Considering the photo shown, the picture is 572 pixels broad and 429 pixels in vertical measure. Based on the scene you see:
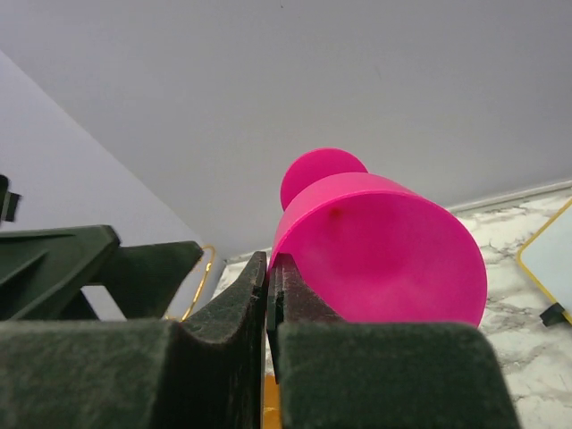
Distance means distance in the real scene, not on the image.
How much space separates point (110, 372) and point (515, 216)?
0.746 metres

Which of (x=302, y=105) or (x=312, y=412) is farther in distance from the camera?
(x=302, y=105)

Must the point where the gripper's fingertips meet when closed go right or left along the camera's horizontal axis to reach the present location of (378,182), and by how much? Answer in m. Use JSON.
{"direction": "right", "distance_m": 0.043}

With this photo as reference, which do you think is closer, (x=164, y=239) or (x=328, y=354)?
(x=328, y=354)

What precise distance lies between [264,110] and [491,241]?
48.8 cm

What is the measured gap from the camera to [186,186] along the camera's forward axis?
907mm

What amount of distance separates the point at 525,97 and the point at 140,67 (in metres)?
0.691

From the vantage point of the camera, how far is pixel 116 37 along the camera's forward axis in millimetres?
650

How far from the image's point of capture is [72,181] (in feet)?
2.568

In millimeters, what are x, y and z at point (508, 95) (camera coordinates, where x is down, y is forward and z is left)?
(-196, 563, -357)

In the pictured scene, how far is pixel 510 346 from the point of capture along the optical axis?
19.52 inches

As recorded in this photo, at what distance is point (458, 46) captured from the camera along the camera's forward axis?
53.2cm

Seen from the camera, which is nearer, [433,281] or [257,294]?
[257,294]

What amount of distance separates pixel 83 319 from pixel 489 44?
24.31 inches

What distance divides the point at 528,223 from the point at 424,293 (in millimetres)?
578

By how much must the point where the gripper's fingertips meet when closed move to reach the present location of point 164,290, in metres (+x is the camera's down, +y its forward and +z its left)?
(0.032, 0.088, 0.076)

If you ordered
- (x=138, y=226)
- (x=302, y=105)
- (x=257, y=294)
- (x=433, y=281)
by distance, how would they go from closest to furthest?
(x=257, y=294), (x=433, y=281), (x=302, y=105), (x=138, y=226)

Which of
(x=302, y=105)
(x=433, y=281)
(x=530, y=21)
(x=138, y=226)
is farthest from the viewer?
(x=138, y=226)

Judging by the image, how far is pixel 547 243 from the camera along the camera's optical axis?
1.683 ft

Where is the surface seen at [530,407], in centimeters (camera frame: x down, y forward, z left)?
(24.1, 43.7, -30.5)

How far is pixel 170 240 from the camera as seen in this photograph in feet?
3.151

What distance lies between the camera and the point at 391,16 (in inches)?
20.61

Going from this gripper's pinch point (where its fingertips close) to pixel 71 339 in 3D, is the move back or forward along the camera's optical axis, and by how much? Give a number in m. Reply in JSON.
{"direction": "back", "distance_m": 0.116}

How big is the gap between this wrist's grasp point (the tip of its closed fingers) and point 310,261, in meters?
0.040

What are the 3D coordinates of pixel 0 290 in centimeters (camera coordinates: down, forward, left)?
(3.5, 16.2, 13.4)

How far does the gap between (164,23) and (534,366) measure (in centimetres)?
78.0

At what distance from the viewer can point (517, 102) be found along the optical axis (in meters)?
0.568
